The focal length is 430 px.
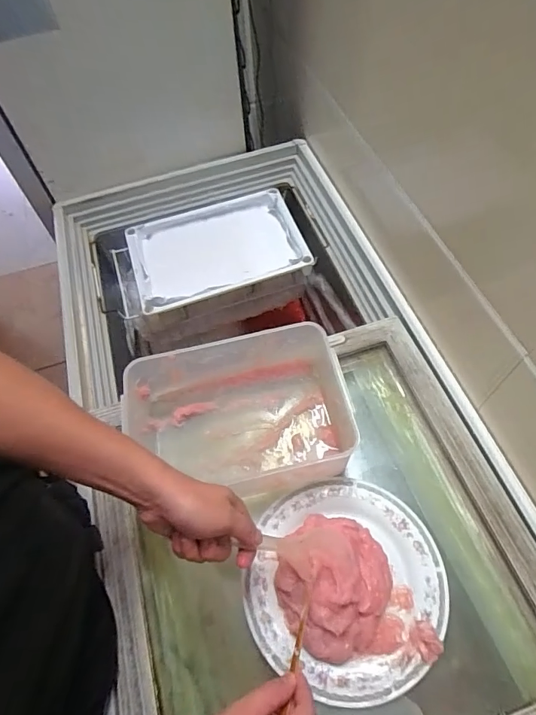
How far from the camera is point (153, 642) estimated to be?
0.554m

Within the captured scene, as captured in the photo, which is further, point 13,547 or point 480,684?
point 480,684

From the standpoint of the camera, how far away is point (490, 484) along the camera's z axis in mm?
606

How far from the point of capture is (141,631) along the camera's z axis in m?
0.557

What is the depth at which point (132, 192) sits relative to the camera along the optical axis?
3.322ft

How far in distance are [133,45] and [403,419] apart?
918mm

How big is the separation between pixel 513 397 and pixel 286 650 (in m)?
0.452

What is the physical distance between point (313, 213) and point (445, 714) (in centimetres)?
90.2

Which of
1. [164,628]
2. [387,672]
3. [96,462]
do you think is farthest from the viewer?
[164,628]

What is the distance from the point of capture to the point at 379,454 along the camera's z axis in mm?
649

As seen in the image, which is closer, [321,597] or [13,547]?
[13,547]

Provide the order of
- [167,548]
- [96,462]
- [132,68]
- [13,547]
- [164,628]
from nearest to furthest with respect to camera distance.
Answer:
[13,547] → [96,462] → [164,628] → [167,548] → [132,68]

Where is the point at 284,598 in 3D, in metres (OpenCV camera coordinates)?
(0.021, 0.293, 0.524)

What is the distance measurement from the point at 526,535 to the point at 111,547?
1.847 feet

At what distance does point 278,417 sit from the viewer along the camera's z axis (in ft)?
2.224

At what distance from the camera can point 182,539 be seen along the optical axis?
1.431 feet

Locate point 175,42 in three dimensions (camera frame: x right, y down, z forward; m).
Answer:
(-0.195, -0.661, 0.906)

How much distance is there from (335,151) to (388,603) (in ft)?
3.148

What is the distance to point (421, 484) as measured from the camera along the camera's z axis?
634mm

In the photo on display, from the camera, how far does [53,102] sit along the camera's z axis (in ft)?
2.887

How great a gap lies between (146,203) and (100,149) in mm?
148

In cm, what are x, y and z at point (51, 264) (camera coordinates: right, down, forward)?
(-107.2, -46.0, 213.8)

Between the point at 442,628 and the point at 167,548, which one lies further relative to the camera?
the point at 167,548
